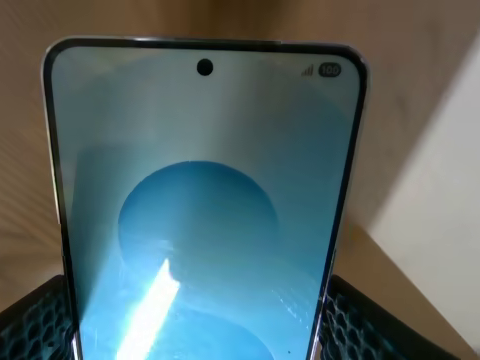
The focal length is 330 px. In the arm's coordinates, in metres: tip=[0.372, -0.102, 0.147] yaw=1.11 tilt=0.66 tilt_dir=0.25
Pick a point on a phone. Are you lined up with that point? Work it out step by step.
Phone: pixel (203, 128)
Where the gripper would land if lowered straight down: (188, 295)
Gap right in the image ≈ 0.014 m
Gap up in the image ≈ 0.043 m
Image right, in the arm's axes = (cos(yaw), sin(yaw)) = (cos(1.11), sin(1.11)) = (0.445, 0.896)
Image up, in the arm's axes = (-sin(yaw), cos(yaw)) = (-0.896, 0.445)
Move = gap right × image right + gap up × image up = 0.014 × (0.445, 0.896) + 0.043 × (-0.896, 0.445) = (-0.032, 0.032) m
Target = tip + move = (0.372, -0.102) + (-0.032, 0.032) = (0.340, -0.070) m
Length of the move = √((-0.032)² + 0.032²) = 0.045 m
Lined up (within 0.02 m)? 0.045 ≥ 0.02, so no
